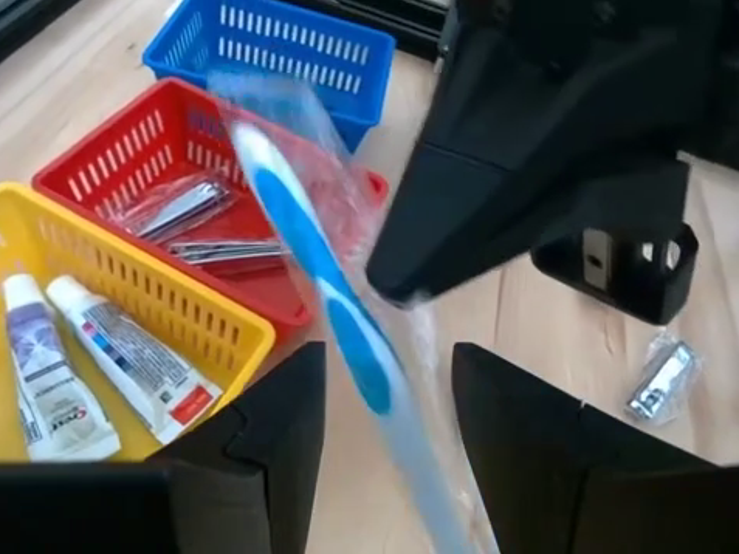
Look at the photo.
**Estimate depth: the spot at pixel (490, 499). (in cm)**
Relative to the camera, the spot at pixel (490, 499) sits at a depth of 8.7 centimetres.

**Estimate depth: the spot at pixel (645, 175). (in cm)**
Relative to the camera, the spot at pixel (645, 175) sits at a depth of 12.2 centimetres.

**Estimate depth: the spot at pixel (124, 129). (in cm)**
Relative to the camera, the spot at pixel (124, 129) sits at a depth of 27.5 centimetres.

